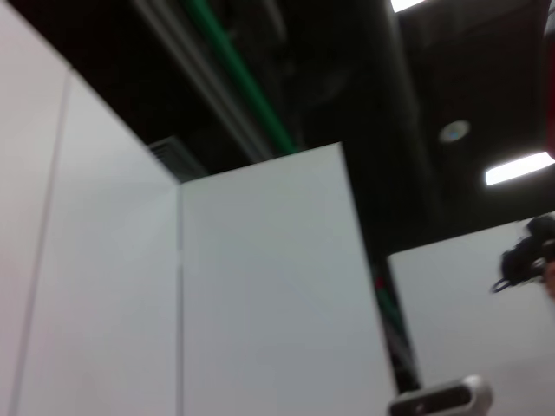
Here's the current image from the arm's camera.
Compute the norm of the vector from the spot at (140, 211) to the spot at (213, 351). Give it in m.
0.31
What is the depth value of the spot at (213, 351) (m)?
1.00
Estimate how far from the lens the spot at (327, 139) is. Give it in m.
4.24
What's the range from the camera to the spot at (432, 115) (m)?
4.30
